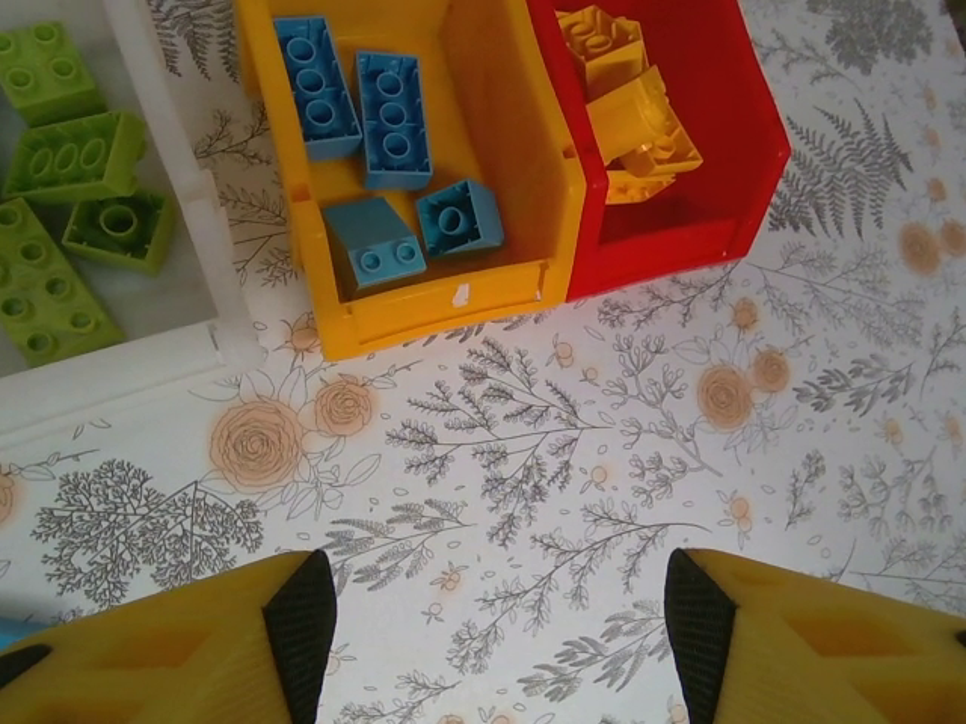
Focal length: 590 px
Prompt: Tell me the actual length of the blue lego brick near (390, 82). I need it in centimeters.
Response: Somewhere around 7 cm.

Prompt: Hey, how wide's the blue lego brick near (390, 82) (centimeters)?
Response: I'd put it at 3 cm.

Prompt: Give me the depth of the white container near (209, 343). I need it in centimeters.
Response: Somewhere near 23 cm.

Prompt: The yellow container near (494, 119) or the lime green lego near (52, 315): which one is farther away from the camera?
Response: It's the yellow container.

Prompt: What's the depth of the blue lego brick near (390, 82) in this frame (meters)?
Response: The blue lego brick near (390, 82) sits about 0.29 m away.

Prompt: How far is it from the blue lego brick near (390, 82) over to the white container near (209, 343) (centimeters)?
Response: It's about 16 cm.

